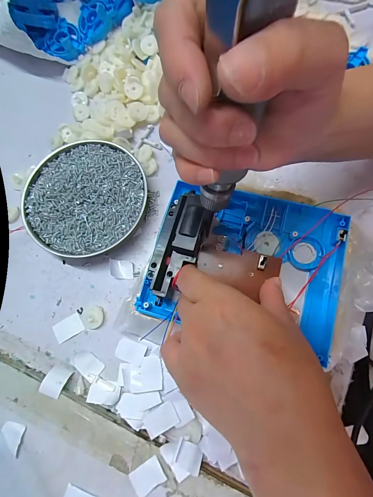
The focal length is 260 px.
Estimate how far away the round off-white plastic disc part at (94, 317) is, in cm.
26.8
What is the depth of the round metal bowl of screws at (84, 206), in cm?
29.0
